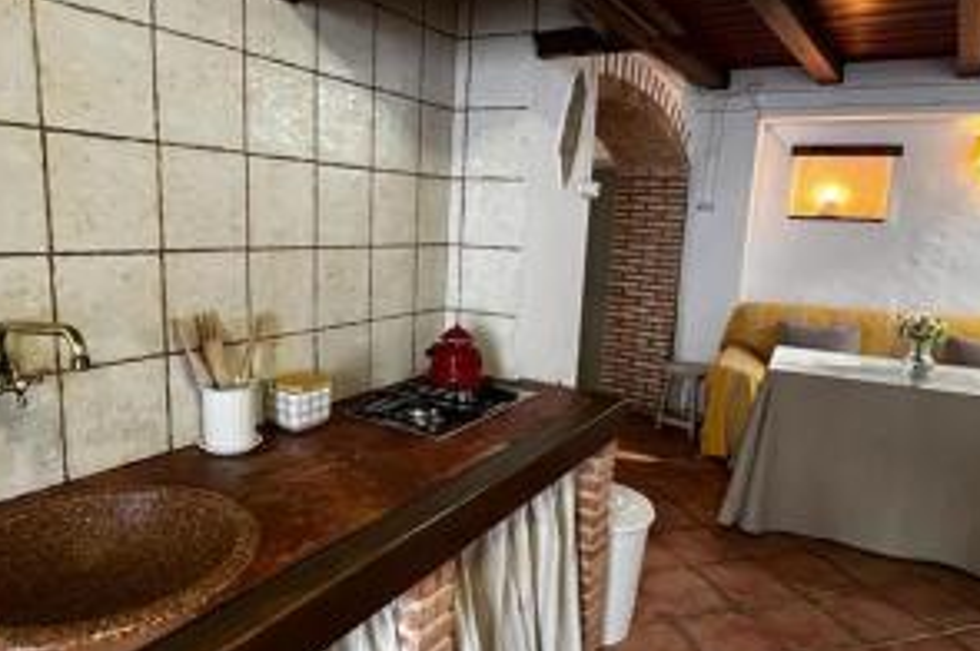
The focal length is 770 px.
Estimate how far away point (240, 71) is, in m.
1.338
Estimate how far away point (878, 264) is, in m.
3.689
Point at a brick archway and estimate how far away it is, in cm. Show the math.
Position in the image: (639, 220)
Opposite edges: (639, 54), (639, 406)
Span in pixels = 406 - 54 = 352 px
Real span ≈ 176.8 cm
Depth = focal length * real span / span in pixels = 770 * 176.8 / 352 = 386.8 cm
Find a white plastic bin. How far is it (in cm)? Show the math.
Position in the image: (626, 559)
Opposite edges: (616, 642), (632, 489)
Span in pixels = sqrt((632 - 616)^2 + (642 - 489)^2) = 154 px
Real span ≈ 37.0 cm
Depth = focal length * real span / span in pixels = 770 * 37.0 / 154 = 185.0 cm
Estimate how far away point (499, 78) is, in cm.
177.5
